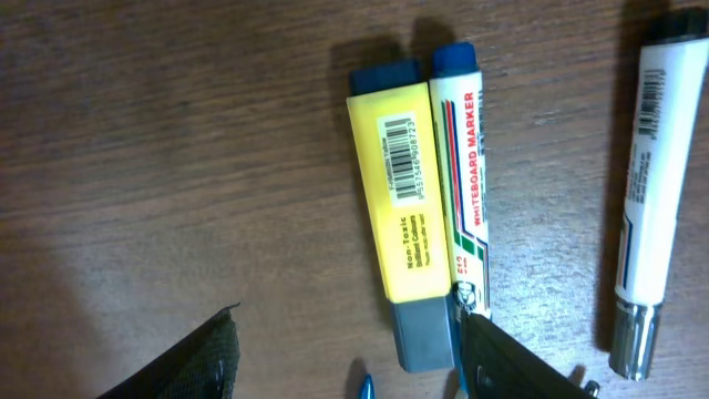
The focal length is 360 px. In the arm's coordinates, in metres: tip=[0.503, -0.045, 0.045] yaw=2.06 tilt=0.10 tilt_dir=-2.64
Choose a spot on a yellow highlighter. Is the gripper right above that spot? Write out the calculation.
Yellow highlighter: at (404, 222)
Spot straight below the gripper: (351, 242)
Error right in the image ≈ 0.018 m
Error up in the image ≈ 0.017 m
Image right, in the arm's axes = (cos(yaw), sin(yaw)) = (cos(2.06), sin(2.06)) = (-0.470, 0.883)
Image up, in the arm's axes = (-sin(yaw), cos(yaw)) = (-0.883, -0.470)
Move = error right × image right + error up × image up = 0.018 × (-0.470, 0.883) + 0.017 × (-0.883, -0.470) = (-0.023, 0.008) m
New position = tip + move = (0.503, -0.045) + (-0.023, 0.008) = (0.480, -0.037) m
Distance to move = √((-0.023)² + 0.008²) = 0.024 m
Lined up (within 0.02 m)? 0.024 ≥ 0.02, so no
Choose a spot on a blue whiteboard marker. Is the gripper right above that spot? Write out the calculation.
Blue whiteboard marker: at (460, 166)
Spot straight below the gripper: (351, 242)
Error right in the image ≈ 0.035 m
Error up in the image ≈ 0.036 m
Image right, in the arm's axes = (cos(yaw), sin(yaw)) = (cos(2.06), sin(2.06)) = (-0.470, 0.883)
Image up, in the arm's axes = (-sin(yaw), cos(yaw)) = (-0.883, -0.470)
Move = error right × image right + error up × image up = 0.035 × (-0.470, 0.883) + 0.036 × (-0.883, -0.470) = (-0.048, 0.014) m
New position = tip + move = (0.503, -0.045) + (-0.048, 0.014) = (0.455, -0.031) m
Distance to move = √((-0.048)² + 0.014²) = 0.050 m
Lined up (within 0.02 m)? 0.050 ≥ 0.02, so no
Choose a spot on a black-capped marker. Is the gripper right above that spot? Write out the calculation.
Black-capped marker: at (649, 176)
Spot straight below the gripper: (351, 242)
Error right in the image ≈ 0.100 m
Error up in the image ≈ 0.033 m
Image right, in the arm's axes = (cos(yaw), sin(yaw)) = (cos(2.06), sin(2.06)) = (-0.470, 0.883)
Image up, in the arm's axes = (-sin(yaw), cos(yaw)) = (-0.883, -0.470)
Move = error right × image right + error up × image up = 0.100 × (-0.470, 0.883) + 0.033 × (-0.883, -0.470) = (-0.076, 0.073) m
New position = tip + move = (0.503, -0.045) + (-0.076, 0.073) = (0.427, 0.028) m
Distance to move = √((-0.076)² + 0.073²) = 0.105 m
Lined up (within 0.02 m)? 0.105 ≥ 0.02, so no
